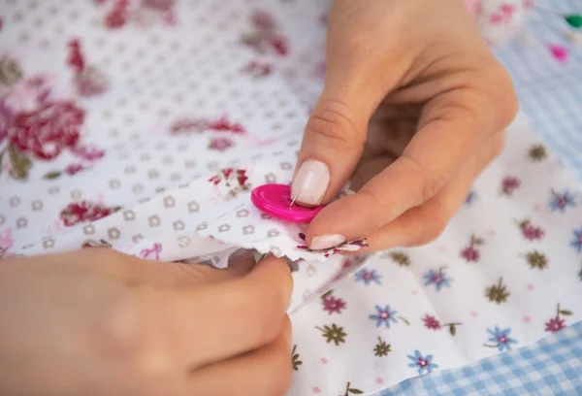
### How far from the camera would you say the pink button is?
26.0 centimeters

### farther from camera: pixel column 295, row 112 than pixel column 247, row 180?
Yes

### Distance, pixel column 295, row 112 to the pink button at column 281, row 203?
8.3 centimeters

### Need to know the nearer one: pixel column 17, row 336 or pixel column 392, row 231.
Pixel column 17, row 336

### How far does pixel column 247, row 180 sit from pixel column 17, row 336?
10.9 centimeters

